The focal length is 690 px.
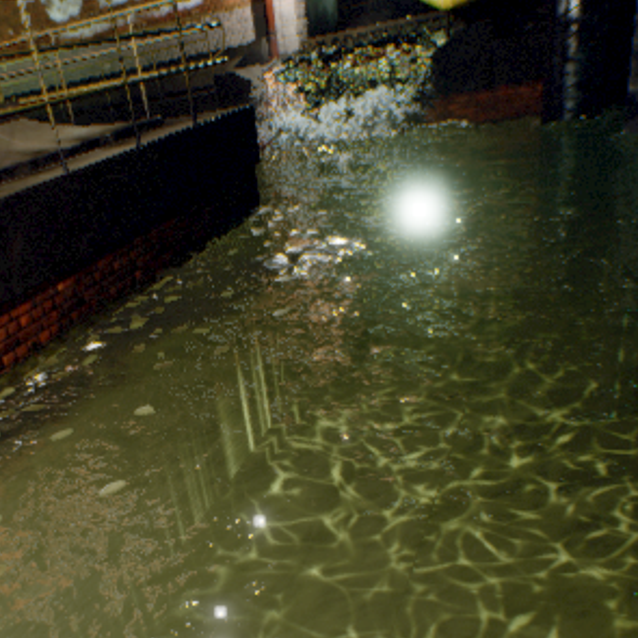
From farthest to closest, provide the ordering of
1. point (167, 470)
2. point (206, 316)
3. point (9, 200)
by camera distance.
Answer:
point (206, 316), point (167, 470), point (9, 200)

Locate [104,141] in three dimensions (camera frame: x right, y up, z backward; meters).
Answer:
(-2.39, 1.89, -7.83)

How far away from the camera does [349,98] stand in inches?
552

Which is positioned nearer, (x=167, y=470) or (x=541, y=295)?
(x=167, y=470)

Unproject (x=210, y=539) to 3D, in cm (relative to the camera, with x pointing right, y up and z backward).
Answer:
(-130, -268, -796)

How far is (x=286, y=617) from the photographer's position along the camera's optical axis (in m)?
7.33

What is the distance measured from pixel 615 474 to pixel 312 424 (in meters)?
4.25

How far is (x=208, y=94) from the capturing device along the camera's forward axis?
573 inches

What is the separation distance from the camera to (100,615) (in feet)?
20.1

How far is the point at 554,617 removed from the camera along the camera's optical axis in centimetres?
749

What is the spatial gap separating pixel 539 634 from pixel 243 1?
544 inches

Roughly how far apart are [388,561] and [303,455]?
2.25 meters

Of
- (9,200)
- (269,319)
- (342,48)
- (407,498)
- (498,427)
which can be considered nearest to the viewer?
(9,200)

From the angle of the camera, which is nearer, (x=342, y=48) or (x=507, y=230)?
(x=507, y=230)

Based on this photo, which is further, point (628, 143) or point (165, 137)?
point (628, 143)

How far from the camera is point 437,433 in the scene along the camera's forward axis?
1118cm

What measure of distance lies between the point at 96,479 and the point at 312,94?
10.4 m

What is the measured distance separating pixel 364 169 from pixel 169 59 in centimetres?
584

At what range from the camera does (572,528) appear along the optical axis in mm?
9172

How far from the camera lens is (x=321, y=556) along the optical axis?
27.3 feet

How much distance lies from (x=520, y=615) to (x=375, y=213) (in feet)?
29.3

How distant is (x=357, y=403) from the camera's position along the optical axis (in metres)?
11.9

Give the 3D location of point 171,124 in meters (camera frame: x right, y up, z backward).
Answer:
(-1.89, 2.32, -9.02)
